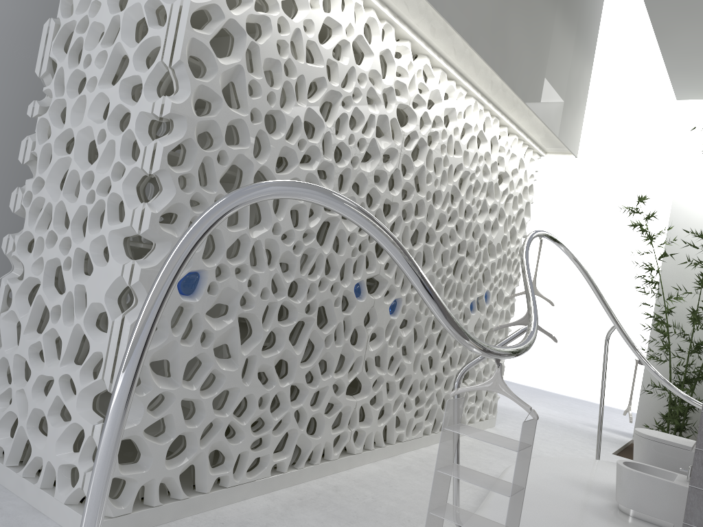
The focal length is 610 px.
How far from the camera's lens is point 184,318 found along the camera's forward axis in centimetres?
302

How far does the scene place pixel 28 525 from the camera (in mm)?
2793

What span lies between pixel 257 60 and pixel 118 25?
728mm

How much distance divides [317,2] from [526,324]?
2.36m

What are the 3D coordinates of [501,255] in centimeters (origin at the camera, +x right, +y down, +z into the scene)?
(156, -8, 634)

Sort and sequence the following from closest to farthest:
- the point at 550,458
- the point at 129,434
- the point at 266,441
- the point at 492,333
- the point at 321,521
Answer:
the point at 129,434 → the point at 321,521 → the point at 266,441 → the point at 550,458 → the point at 492,333

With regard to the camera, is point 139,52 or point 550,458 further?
point 550,458

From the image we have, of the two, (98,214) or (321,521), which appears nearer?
(98,214)

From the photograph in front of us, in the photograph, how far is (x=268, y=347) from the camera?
12.2 ft

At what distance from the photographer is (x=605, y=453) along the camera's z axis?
647 cm

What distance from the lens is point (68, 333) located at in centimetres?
299

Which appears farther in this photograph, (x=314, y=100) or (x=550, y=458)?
(x=550, y=458)

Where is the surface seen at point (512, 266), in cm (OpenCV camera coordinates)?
(178, 3, 675)

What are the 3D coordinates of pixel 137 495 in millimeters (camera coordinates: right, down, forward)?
(-1088, 1179, 3097)

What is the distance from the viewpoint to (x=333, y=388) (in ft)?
14.1

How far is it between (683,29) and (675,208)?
116 inches

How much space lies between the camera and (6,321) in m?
3.35

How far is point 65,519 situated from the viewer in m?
2.83

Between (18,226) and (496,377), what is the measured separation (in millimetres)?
3664

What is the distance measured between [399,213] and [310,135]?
3.65 feet

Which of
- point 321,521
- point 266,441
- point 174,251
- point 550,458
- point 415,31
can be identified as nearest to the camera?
point 174,251

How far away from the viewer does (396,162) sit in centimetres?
440

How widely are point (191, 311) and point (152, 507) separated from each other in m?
0.97
